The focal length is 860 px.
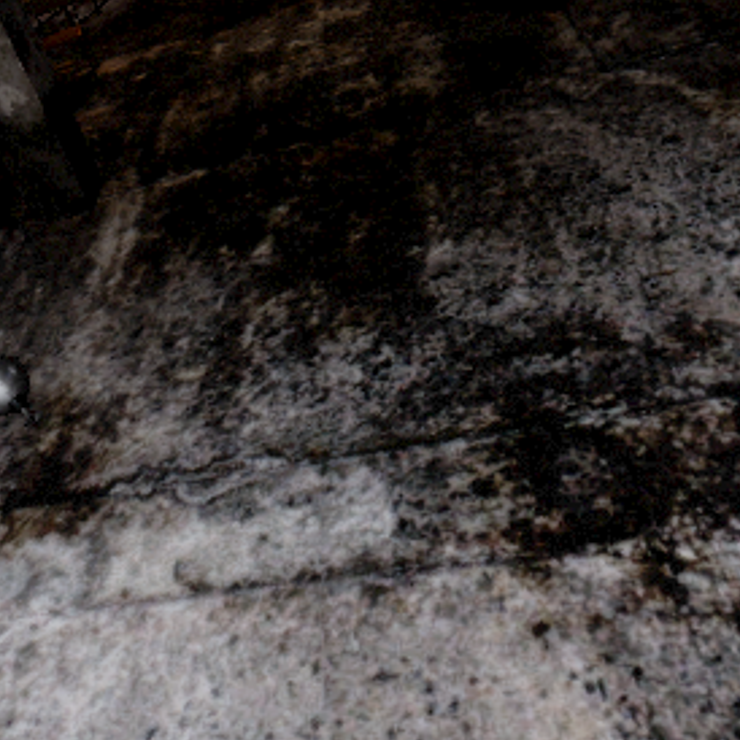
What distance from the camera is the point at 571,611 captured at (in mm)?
3638

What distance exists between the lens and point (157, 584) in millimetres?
4094

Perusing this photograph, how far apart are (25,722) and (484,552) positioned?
217 cm

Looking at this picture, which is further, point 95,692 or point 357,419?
point 357,419

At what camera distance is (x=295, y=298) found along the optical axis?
5611 mm

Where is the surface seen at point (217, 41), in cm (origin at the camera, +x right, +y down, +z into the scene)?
(-178, -374, 963)

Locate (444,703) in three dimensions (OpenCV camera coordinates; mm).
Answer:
(256, 1279, 3434)

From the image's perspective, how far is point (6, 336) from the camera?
6035 mm

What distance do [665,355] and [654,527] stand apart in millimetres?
1066

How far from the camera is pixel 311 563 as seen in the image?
4030mm

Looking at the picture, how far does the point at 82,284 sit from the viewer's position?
634 cm

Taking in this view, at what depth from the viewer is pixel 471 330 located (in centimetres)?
502

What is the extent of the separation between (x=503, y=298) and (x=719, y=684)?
8.00 feet

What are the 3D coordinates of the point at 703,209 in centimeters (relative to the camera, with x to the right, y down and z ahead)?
(187, -94, 540)

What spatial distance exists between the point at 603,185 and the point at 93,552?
3872 millimetres

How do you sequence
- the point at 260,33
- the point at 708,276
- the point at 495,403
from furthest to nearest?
the point at 260,33 > the point at 708,276 > the point at 495,403

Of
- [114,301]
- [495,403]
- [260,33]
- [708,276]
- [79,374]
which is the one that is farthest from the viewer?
[260,33]

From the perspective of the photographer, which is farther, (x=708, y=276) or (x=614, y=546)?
(x=708, y=276)

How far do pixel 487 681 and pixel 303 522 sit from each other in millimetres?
1164

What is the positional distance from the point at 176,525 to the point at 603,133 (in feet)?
13.1

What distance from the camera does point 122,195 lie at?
24.0 ft

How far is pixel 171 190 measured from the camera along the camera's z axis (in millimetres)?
7158
